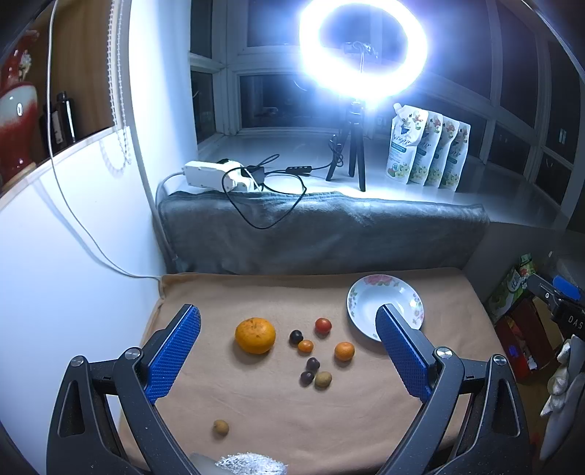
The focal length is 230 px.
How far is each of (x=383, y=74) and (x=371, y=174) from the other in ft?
0.912

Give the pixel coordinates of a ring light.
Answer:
(362, 55)

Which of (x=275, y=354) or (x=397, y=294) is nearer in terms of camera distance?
(x=275, y=354)

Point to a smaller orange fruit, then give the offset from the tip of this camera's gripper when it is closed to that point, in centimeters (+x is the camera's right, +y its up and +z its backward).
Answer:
(305,346), offset (3.5, -14.7, -23.1)

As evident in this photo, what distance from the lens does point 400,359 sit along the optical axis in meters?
0.077

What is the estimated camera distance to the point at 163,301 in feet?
1.451

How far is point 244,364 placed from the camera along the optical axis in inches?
13.79

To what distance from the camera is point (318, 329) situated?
38.9 centimetres

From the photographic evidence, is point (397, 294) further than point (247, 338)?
Yes

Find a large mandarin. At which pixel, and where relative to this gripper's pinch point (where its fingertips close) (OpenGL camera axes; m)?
[255, 335], offset (-0.051, -0.121, -0.221)

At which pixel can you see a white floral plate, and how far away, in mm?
(402, 292), 428 mm

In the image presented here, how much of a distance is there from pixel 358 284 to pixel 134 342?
1.556 feet

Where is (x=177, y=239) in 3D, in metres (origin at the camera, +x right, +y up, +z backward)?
(-0.234, 0.007, -0.445)

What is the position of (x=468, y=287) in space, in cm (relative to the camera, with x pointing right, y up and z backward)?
(48.1, -11.8, -43.3)

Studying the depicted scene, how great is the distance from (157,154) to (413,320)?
61.3 centimetres

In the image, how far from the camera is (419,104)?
0.768 m

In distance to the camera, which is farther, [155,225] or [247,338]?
[155,225]

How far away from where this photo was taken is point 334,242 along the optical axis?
16.43 inches

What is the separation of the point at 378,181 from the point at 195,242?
448 millimetres

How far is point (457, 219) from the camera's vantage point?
385mm

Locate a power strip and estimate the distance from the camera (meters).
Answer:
(216, 175), 0.372 meters

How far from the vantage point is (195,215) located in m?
0.411

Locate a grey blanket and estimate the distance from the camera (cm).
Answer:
(322, 230), 41.1 cm
